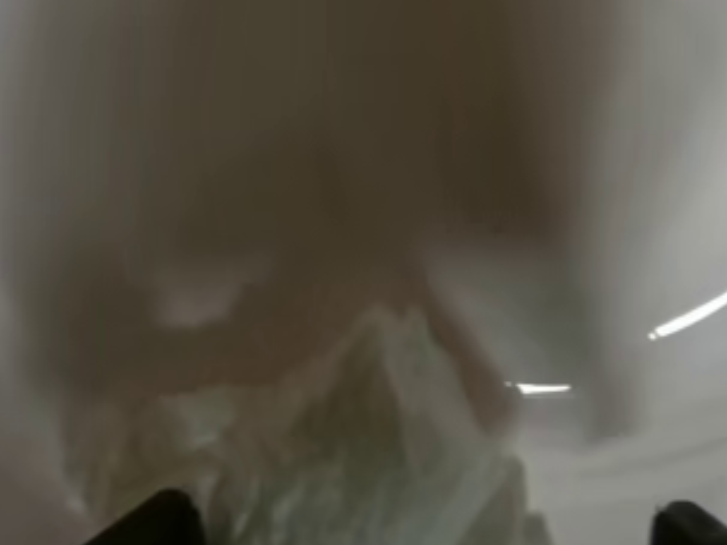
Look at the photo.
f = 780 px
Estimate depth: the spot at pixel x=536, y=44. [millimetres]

The camera is 85mm from the spot at pixel x=536, y=44.

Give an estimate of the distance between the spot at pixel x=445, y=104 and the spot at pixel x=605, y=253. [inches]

That's roughly 1.1in.

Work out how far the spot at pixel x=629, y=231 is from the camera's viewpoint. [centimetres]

Approximately 9.4cm.

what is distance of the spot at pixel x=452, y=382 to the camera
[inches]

It's roughly 4.0in from the lens.

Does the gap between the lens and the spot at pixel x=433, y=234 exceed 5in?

No.

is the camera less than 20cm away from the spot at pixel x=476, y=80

Yes.

